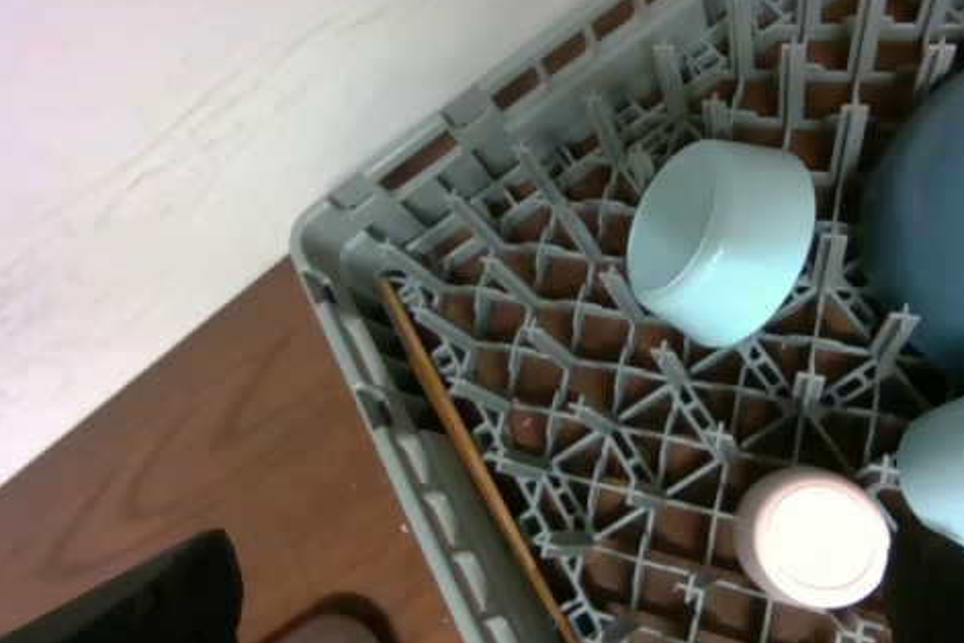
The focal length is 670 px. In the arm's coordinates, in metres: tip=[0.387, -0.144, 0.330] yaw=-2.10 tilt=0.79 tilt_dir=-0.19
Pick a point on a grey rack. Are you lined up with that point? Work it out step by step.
Grey rack: at (791, 60)
Going straight down, the gripper lands at: (726, 562)
Gap right in the image ≈ 0.062 m
Gap up in the image ≈ 0.276 m
Image right, in the arm's axes = (cos(yaw), sin(yaw)) = (cos(-2.10), sin(-2.10)) = (-0.505, -0.863)
Image up, in the arm's axes = (-sin(yaw), cos(yaw)) = (0.863, -0.505)
Move = gap right × image right + gap up × image up = 0.062 × (-0.505, -0.863) + 0.276 × (0.863, -0.505) = (0.207, -0.193) m
Target = tip + move = (0.387, -0.144) + (0.207, -0.193) = (0.594, -0.337) m
Distance to move = √(0.207² + (-0.193)²) = 0.283 m
Lined up (within 0.02 m)? 0.283 ≥ 0.02, so no
